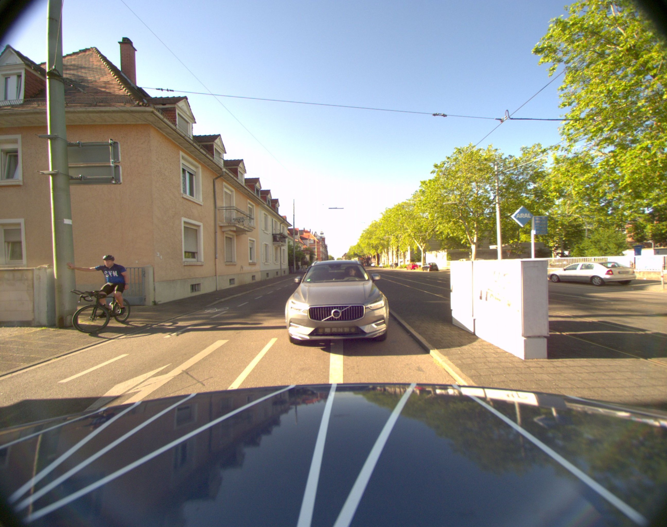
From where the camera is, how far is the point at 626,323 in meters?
5.39

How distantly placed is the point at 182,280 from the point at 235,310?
3.97 m

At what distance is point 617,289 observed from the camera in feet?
41.8

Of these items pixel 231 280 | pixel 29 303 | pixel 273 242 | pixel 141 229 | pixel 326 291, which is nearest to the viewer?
pixel 326 291

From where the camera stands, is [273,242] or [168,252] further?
[273,242]

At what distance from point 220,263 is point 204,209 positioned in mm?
3397

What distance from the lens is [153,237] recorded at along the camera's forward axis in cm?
932

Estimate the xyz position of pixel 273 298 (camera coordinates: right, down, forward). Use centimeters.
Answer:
(-319, 167, 1220)

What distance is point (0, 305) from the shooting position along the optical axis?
5821 mm

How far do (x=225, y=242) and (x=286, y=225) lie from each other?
1837 cm

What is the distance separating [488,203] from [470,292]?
3502 cm

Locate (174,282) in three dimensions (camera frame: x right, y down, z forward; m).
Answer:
(-7.16, 0.72, 10.49)

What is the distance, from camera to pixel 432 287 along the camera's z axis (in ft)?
44.6

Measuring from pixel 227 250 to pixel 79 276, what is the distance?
1007cm

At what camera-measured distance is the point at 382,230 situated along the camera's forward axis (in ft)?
211

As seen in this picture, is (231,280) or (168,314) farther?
(231,280)

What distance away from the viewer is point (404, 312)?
24.0 feet

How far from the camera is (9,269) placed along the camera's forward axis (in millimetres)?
9176

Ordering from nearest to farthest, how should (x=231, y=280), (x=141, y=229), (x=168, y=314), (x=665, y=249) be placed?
(x=168, y=314) → (x=141, y=229) → (x=231, y=280) → (x=665, y=249)

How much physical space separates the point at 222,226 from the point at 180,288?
5.08 metres

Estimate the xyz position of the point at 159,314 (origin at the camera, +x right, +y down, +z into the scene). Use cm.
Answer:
(-622, 172, 829)

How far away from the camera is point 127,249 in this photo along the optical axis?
922 centimetres
